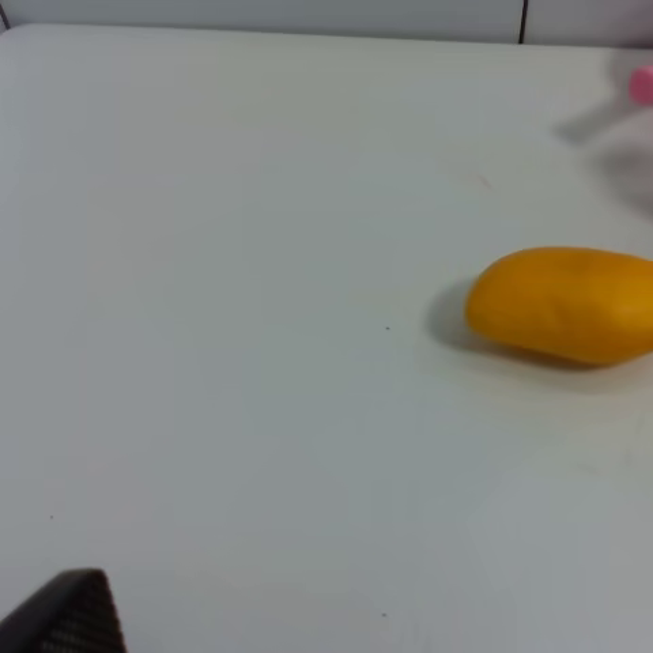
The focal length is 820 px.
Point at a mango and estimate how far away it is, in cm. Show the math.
Position in the image: (581, 304)
Edges: (571, 362), (588, 247)
Span in pixels = sqrt((588 - 571)**2 + (362 - 247)**2) = 116 px
Physical span ~ 6.7 cm
Depth = focal length * physical span / span in pixels = 820 * 6.7 / 116 = 47.4 cm
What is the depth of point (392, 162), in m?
0.595
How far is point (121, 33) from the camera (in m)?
0.687
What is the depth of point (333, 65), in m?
0.674
